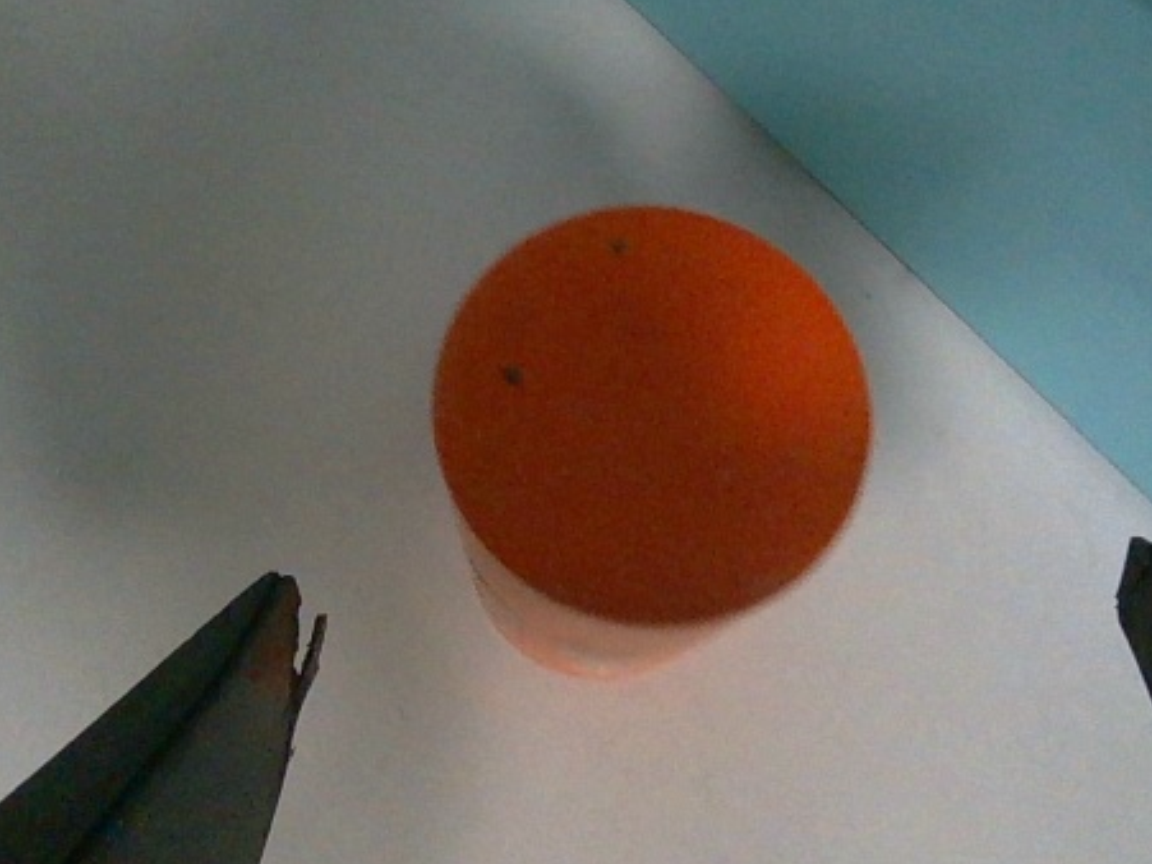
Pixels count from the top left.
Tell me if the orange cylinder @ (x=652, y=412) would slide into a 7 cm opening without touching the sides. yep
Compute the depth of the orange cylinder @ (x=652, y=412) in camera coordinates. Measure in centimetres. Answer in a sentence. The camera depth at the orange cylinder @ (x=652, y=412) is 10.3 cm.
